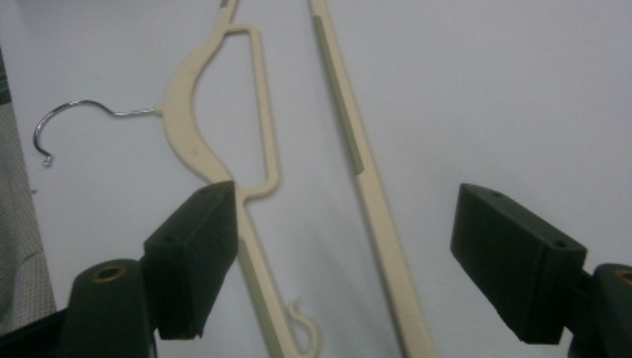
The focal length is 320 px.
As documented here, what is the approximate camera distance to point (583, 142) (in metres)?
0.206

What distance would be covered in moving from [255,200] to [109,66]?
0.160 meters

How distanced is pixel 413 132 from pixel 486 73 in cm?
8.1

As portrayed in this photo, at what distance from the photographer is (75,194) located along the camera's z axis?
189mm

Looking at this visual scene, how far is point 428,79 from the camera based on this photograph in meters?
0.232

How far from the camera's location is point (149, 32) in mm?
254

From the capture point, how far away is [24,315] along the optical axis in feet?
0.617

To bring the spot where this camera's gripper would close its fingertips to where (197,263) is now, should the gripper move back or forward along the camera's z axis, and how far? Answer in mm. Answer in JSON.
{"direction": "back", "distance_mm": 42}

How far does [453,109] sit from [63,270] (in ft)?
0.823

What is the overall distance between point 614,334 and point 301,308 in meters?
0.125

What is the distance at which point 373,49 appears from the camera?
246mm

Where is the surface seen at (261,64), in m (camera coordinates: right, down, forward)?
(-0.039, -0.084, 0.235)

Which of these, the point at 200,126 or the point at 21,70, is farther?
the point at 21,70

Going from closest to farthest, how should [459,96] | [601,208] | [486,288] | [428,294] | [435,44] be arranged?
1. [486,288]
2. [428,294]
3. [601,208]
4. [459,96]
5. [435,44]

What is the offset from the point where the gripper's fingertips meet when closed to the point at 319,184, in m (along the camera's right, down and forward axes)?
(-0.006, -0.006, 0.079)

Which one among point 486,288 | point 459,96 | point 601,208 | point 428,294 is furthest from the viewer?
point 459,96

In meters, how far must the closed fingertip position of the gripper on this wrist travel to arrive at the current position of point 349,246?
0.068

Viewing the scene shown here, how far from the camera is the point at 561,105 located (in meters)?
0.221

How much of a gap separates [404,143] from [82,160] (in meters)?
0.202

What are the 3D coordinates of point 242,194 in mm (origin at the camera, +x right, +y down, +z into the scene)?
(-41, 8, 184)

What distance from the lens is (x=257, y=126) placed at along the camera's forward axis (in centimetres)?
21.1

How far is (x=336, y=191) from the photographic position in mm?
189

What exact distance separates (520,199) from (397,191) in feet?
0.237

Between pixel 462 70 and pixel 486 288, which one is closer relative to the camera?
pixel 486 288

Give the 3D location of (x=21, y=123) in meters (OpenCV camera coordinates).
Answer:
(-0.193, -0.038, 0.212)

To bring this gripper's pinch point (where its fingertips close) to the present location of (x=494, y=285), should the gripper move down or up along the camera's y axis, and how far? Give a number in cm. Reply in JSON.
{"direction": "down", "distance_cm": 1.9}

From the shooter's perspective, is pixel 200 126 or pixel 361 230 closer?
pixel 361 230
